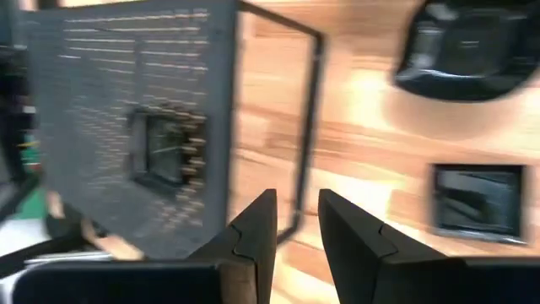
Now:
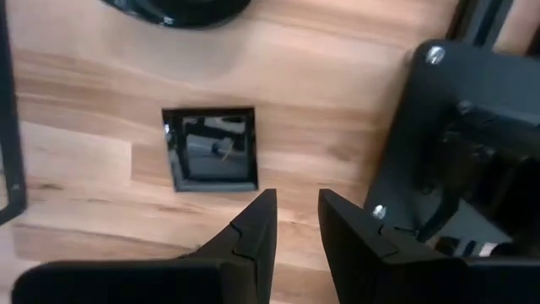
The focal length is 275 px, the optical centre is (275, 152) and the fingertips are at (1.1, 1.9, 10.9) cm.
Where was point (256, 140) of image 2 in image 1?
[522, 196]
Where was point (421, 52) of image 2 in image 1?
out of view
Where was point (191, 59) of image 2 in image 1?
[462, 123]
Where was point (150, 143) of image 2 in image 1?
[411, 191]
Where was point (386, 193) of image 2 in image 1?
out of view
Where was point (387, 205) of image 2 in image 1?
out of view
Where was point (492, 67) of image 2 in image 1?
out of view
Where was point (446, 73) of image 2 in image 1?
out of view
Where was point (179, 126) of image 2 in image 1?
[441, 178]
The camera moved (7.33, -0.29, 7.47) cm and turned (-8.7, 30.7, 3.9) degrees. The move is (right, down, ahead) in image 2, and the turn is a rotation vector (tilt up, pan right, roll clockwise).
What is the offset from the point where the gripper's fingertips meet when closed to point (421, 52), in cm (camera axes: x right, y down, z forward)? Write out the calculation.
Match in image 1: out of view, so can't triangulate
Depth by eye ≈ 16.3 cm
Right of the camera = (x − centre x) × depth / focal length = (421 − 275) × 16.3 / 275 = 8.7 cm
Down from the camera = (y − centre y) × depth / focal length = (52 − 152) × 16.3 / 275 = -5.9 cm
From the fingertips = (right, down, depth) − fingertips = (8.7, -5.9, 16.3) − (1.1, 1.9, 10.9) = (7.6, -7.8, 5.4) cm
Between the fingers? no
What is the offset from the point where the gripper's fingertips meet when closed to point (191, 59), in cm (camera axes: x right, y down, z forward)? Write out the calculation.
Match in image 1: (462, 123)
Lens distortion: small
Corrected for the turn = (462, 123) rotated by (8.7, -30.7, -3.9) degrees = (291, 81)
Parallax in x = 291 − 191 = 100 px
Pixels from centre = 291 − 275 = 16 px
Depth = (focal length × move right − pixels from centre × move ahead) / parallax = (275 × 7.33 − 16 × 7.47) / 100 = (2015.75 − 119.52) / 100 = 1896.23 / 100 = 19.0 cm
Right of the camera = (x − centre x) × depth / focal length = (191 − 275) × 19.0 / 275 = -5.8 cm
Down from the camera = (y − centre y) × depth / focal length = (59 − 152) × 19.0 / 275 = -6.4 cm
From the fingertips = (right, down, depth) − fingertips = (-5.8, -6.4, 19.0) − (1.1, 1.9, 10.9) = (-6.9, -8.3, 8.1) cm
Between the fingers? no
